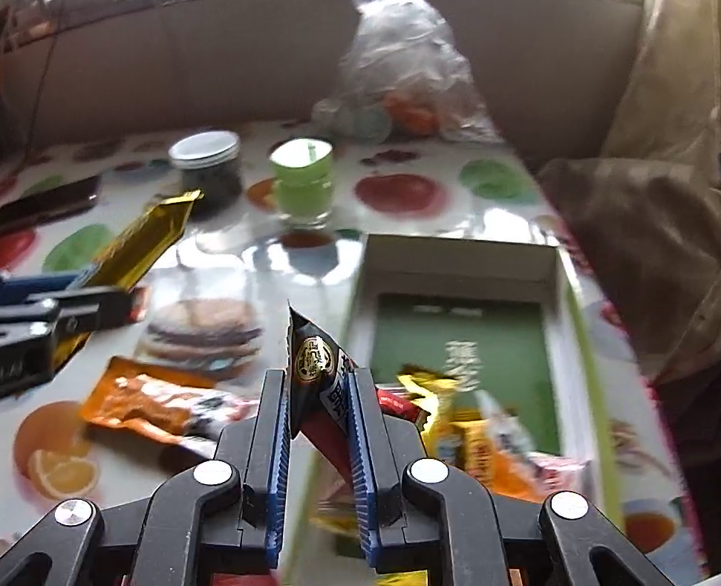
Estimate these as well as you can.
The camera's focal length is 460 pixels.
* **farther from camera (pixel (645,196) vs the orange pouch near (148,405)):** Pixel (645,196).
* **camera depth of pixel (165,535):** 6.2 cm.
* **pixel (616,473) depth:** 18.6 cm.
* **camera range to pixel (515,403):** 25.8 cm.
